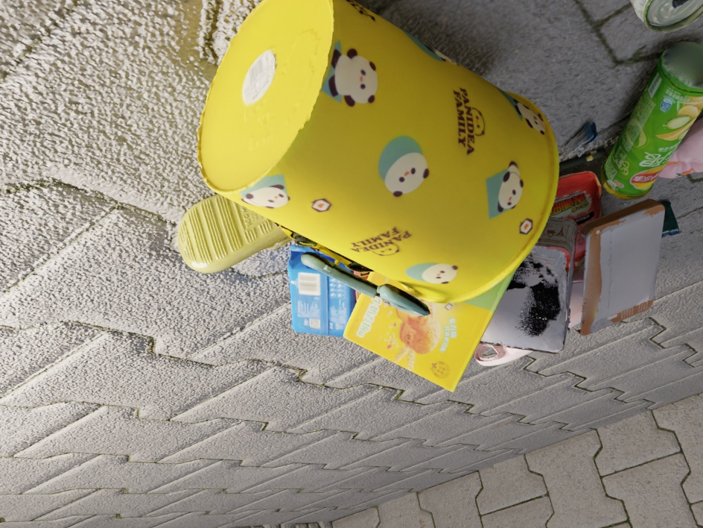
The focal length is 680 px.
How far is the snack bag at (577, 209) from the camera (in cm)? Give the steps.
Opposite edges: (594, 173), (571, 267)
True span ≈ 14.0 cm
Span in pixels = √((594 - 571)² + (267 - 173)²) = 97 px
Distance = focal length · true span / span in pixels = 680 · 14.0 / 97 = 98.1 cm
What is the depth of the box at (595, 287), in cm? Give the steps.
Opposite edges: (476, 360), (670, 203)
True span ≈ 33.5 cm
Span in pixels = √((670 - 476)² + (360 - 203)²) = 250 px
Distance = focal length · true span / span in pixels = 680 · 33.5 / 250 = 91.1 cm
